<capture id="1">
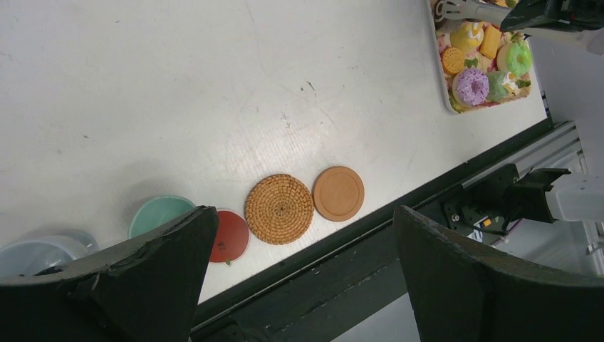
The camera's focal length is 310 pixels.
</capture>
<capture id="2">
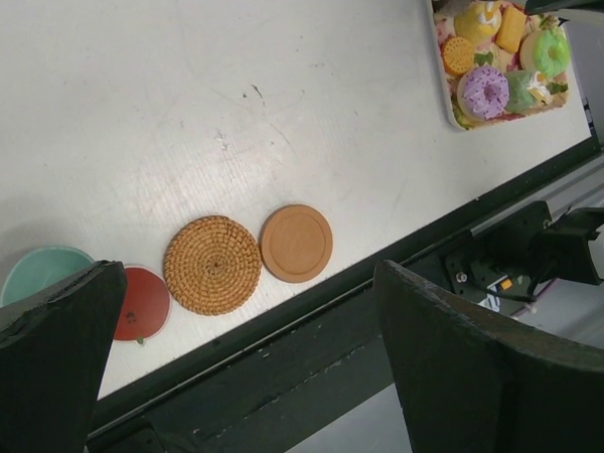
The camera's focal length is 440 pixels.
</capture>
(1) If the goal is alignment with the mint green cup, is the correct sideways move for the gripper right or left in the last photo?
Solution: Left.
